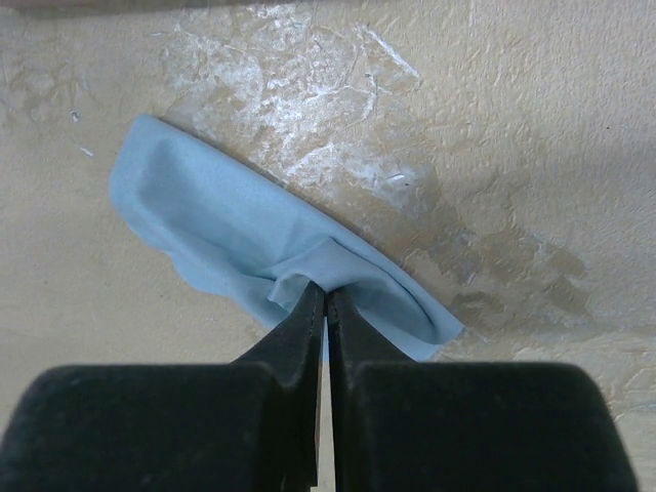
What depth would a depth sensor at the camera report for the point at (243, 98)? 13.5 centimeters
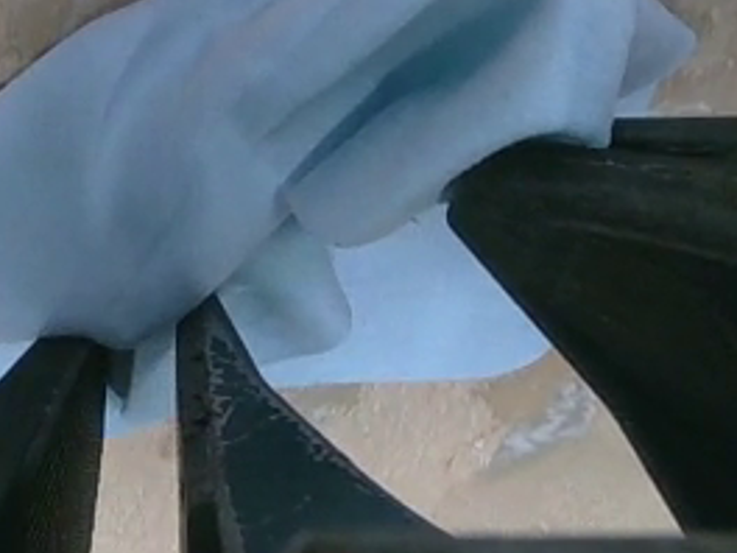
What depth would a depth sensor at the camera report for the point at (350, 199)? 12.2 centimeters
